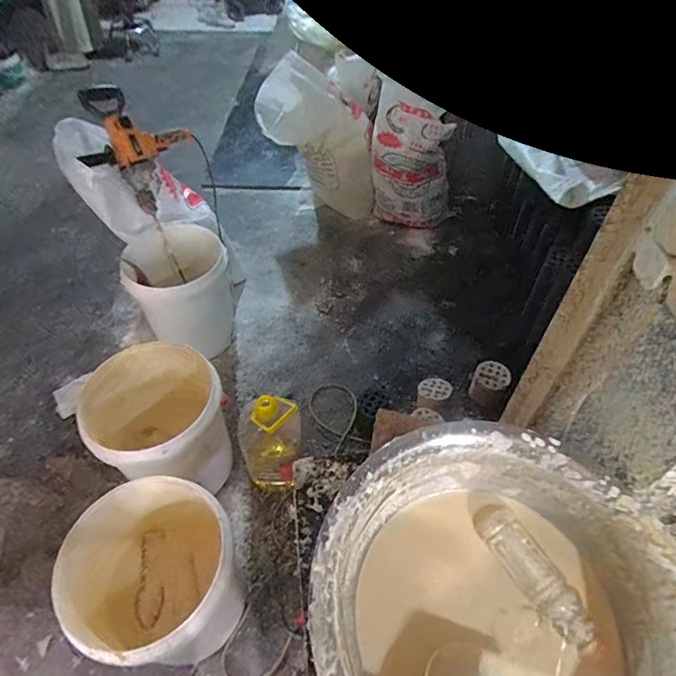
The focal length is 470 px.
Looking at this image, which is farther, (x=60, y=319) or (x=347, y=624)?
(x=60, y=319)

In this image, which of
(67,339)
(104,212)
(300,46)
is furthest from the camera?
(300,46)

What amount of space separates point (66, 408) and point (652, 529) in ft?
4.605

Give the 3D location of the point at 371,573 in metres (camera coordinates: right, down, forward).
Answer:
(0.045, 0.314, 0.634)

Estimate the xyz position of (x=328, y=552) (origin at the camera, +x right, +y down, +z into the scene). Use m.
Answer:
(-0.010, 0.244, 0.540)

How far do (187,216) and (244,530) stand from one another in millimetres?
949

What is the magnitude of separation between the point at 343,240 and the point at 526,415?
1.205 meters

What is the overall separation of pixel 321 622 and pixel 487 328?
4.396 feet

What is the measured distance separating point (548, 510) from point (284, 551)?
26.67 inches

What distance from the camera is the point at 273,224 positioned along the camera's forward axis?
1992mm

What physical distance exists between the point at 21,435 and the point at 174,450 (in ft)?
1.888

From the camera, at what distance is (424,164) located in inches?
66.87

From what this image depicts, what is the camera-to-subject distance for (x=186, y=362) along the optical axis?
123.1cm

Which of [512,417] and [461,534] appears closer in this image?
[461,534]

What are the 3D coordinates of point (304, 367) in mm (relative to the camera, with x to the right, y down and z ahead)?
(-107, 94, 1513)

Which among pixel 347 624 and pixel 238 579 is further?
pixel 238 579

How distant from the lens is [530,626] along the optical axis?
1.945 feet

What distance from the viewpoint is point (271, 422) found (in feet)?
3.512

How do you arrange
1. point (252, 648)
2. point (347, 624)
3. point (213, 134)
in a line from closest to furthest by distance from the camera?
point (347, 624) < point (252, 648) < point (213, 134)

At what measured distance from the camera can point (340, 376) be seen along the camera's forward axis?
147.9 centimetres

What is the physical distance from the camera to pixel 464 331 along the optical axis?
1666 mm

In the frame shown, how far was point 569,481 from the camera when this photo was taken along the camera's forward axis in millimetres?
618

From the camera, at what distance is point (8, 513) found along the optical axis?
1.198 meters
